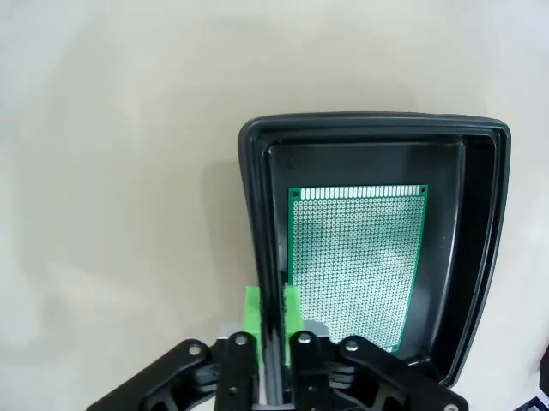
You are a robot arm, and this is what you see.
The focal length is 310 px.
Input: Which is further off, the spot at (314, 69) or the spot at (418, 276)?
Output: Probably the spot at (418, 276).
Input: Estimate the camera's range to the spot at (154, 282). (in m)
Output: Its depth is about 0.160m.
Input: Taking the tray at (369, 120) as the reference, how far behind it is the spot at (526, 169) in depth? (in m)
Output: About 0.057m further away.
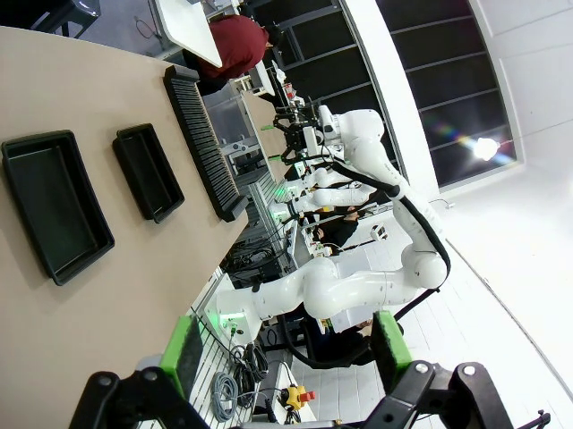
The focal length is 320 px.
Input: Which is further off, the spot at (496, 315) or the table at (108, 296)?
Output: Probably the spot at (496, 315).
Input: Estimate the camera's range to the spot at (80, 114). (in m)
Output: Its depth is about 0.453m.
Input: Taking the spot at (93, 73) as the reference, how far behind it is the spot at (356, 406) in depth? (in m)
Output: About 1.878m further away.
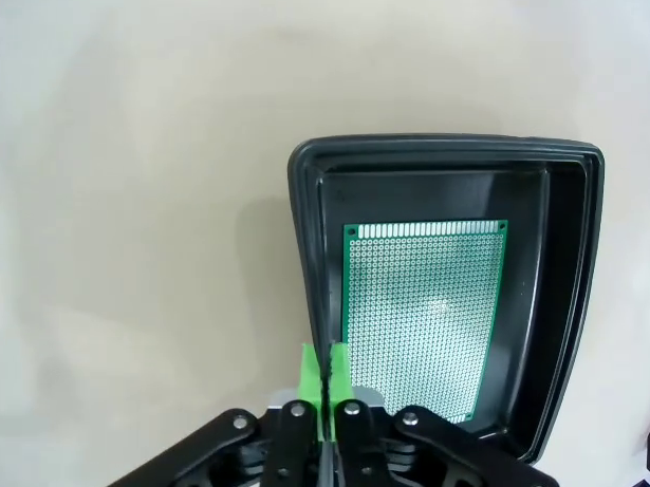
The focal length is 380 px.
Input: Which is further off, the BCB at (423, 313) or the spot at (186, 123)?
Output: Probably the BCB at (423, 313).
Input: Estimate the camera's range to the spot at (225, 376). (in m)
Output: Its depth is about 0.174m.
